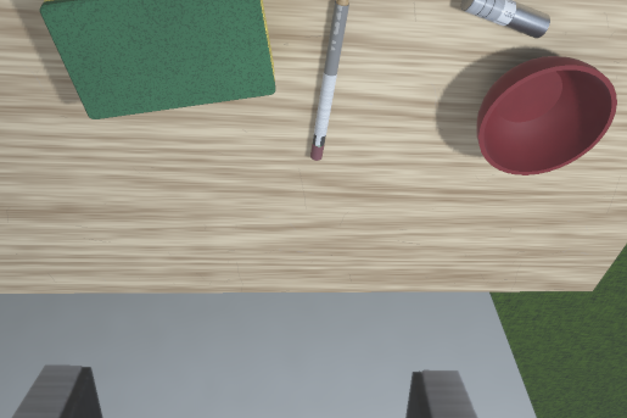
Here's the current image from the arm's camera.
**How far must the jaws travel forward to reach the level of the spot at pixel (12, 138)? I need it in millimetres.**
244 millimetres

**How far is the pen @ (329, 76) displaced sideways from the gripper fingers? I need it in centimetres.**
right 2.5 centimetres

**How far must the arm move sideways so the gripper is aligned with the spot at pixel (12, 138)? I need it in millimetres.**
left 173 millimetres

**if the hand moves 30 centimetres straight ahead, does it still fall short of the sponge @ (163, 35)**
no

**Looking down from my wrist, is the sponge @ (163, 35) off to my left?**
yes

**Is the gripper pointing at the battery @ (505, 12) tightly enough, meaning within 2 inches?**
no

